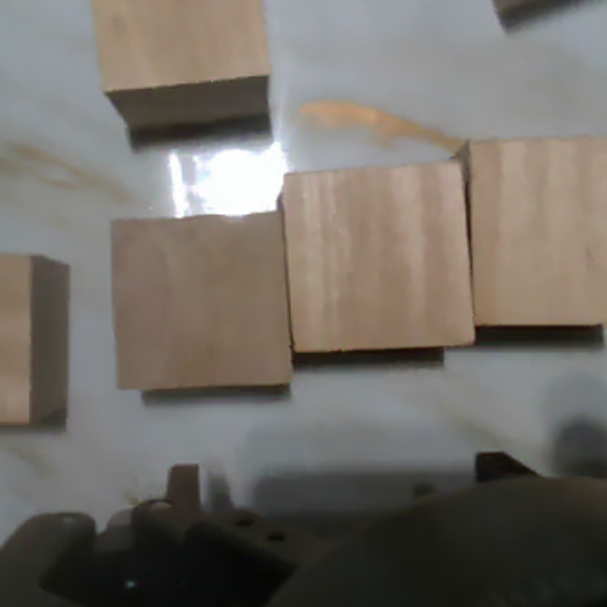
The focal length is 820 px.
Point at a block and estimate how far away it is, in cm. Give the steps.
Position in the image: (377, 235)
Opposite edges: (288, 265), (467, 252)
Span in pixels = √((467 - 288)² + (265 - 252)²) = 179 px
True span ≈ 5.9 cm
Depth = focal length · true span / span in pixels = 820 · 5.9 / 179 = 27.0 cm
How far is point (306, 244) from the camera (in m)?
0.274
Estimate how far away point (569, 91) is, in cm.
32.2
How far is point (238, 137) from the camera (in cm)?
33.4
